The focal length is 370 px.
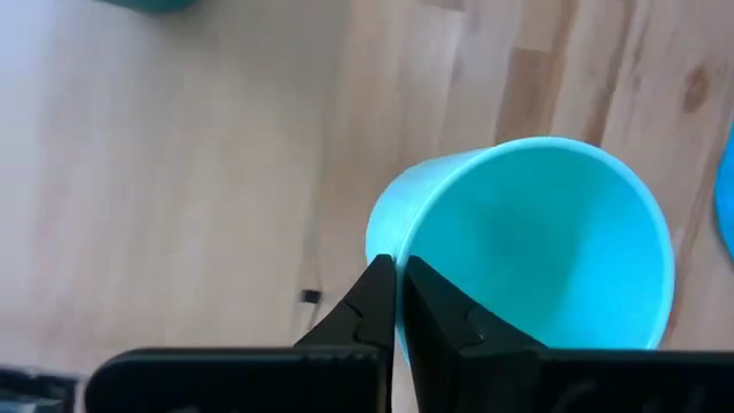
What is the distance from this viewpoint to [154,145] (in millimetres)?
299

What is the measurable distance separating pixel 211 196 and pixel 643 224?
0.287 metres

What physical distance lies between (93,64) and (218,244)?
0.172 meters

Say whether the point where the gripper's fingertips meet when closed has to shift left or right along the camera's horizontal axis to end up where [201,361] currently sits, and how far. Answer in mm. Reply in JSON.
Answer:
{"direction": "left", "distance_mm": 26}

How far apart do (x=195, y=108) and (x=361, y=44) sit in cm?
14.2

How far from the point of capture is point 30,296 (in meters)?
0.313

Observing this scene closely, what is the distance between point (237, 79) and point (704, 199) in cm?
39.3

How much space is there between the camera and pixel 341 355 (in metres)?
0.035

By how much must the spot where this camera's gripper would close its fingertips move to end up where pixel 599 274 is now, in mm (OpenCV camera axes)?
(71, 4, 20)

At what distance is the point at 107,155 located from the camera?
299mm

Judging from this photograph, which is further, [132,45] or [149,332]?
[149,332]

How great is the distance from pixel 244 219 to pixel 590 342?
0.842 feet

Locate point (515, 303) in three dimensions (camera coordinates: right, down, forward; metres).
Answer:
(0.058, 0.037, 0.147)

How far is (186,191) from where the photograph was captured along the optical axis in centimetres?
30.3

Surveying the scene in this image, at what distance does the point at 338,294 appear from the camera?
1.032 ft

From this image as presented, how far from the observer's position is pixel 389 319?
0.067 metres

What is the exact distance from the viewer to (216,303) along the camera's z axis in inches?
12.41

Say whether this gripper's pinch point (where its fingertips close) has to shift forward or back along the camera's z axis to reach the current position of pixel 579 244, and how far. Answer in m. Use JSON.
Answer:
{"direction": "forward", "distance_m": 0.025}

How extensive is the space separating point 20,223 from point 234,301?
7.41 inches

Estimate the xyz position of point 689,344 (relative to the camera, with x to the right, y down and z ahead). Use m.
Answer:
(0.279, 0.117, 0.320)

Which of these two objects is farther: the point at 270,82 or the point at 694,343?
the point at 694,343

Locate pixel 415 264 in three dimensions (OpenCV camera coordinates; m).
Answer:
(0.012, 0.014, 0.097)

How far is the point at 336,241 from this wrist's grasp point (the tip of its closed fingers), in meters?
0.203

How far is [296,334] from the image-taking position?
1.046 feet
